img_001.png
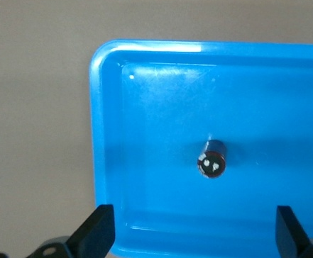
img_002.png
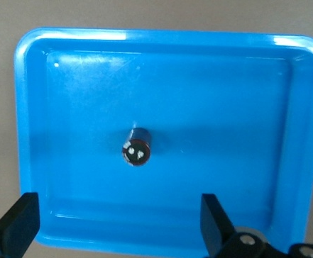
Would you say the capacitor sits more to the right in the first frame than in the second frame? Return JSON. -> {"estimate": "yes"}
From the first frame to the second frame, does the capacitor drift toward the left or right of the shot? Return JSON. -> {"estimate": "left"}
